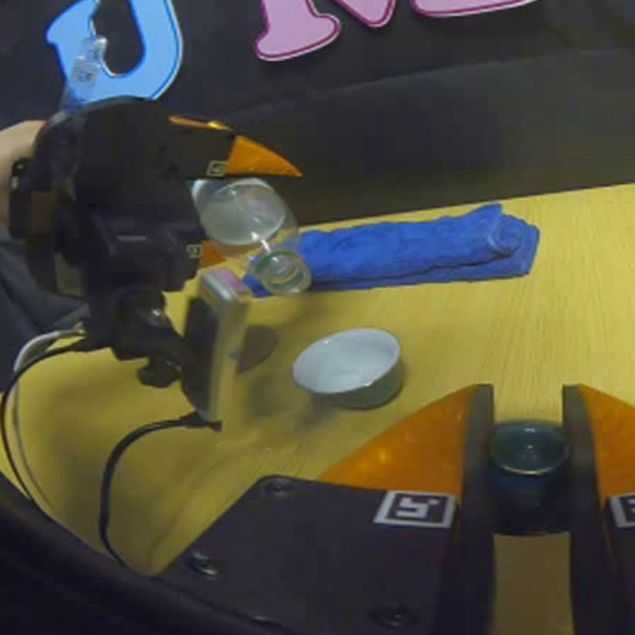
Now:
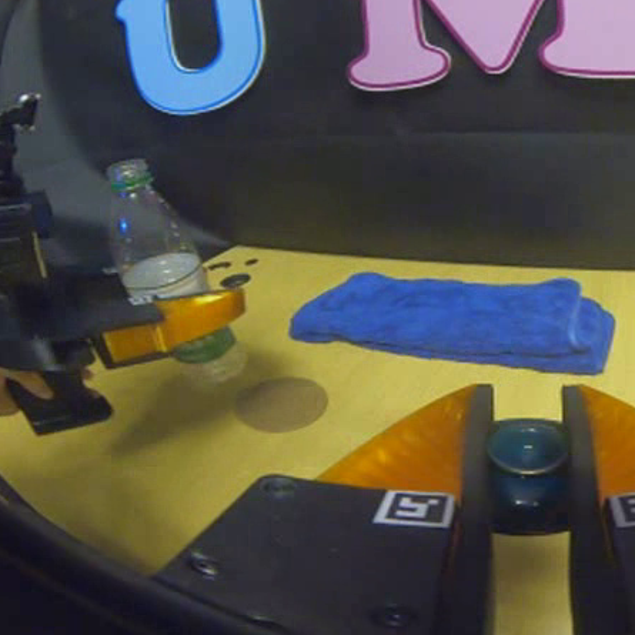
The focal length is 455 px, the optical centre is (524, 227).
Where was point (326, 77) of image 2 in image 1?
[237, 57]
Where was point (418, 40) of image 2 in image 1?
[309, 11]
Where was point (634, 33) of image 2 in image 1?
out of view
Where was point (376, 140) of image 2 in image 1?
[290, 109]
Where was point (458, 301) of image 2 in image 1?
[387, 238]
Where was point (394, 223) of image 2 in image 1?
[322, 184]
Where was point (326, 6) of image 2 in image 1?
out of view
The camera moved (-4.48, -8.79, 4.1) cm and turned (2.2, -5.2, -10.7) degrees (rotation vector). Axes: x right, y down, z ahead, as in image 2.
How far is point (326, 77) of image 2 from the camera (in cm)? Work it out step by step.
In image 1: (237, 57)
Lens distortion: too large to triangulate
Depth by eye: about 47.9 cm
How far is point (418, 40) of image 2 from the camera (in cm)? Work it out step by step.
In image 1: (309, 11)
Lens distortion: too large to triangulate
Depth by eye: about 44.3 cm
